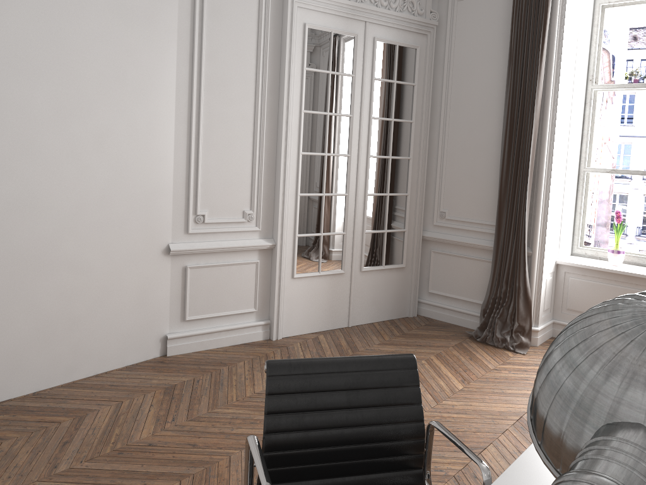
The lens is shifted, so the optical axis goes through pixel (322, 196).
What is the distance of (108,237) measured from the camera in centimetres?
363

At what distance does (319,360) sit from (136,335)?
258 cm

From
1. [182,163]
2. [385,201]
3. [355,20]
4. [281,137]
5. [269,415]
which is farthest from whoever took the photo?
[385,201]

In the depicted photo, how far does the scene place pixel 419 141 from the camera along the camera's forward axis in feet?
16.9

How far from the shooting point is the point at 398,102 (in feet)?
16.3

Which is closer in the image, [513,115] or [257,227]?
[257,227]

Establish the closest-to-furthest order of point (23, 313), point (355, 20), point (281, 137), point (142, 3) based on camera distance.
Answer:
1. point (23, 313)
2. point (142, 3)
3. point (281, 137)
4. point (355, 20)

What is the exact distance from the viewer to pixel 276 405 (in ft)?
5.22

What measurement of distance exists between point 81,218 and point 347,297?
2.34 meters

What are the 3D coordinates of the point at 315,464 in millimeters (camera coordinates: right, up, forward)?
(-23, -774, 1616)

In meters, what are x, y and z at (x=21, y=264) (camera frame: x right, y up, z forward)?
(-1.75, -0.39, 3.23)

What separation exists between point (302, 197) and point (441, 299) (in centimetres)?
177

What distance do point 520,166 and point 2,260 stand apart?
150 inches

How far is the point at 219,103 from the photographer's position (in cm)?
410

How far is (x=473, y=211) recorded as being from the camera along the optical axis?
5.03m

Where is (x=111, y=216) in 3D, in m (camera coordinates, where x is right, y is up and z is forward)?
(-1.37, -0.12, 3.63)

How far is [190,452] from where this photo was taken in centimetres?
280

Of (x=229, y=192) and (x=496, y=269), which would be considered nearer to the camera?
(x=229, y=192)

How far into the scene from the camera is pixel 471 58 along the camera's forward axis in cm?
499

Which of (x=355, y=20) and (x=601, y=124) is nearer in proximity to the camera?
(x=355, y=20)

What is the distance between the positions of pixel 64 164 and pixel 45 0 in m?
0.95

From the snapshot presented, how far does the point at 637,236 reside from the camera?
7.30 m

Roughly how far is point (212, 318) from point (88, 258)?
109 centimetres
